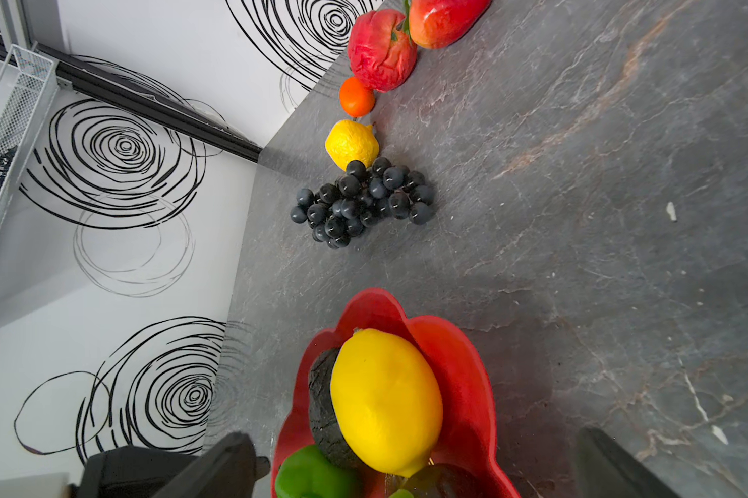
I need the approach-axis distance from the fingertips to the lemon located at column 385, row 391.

8.4 cm

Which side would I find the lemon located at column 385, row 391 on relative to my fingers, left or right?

left

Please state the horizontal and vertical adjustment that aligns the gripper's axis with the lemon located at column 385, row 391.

left by 1.8 cm, down by 7.1 cm

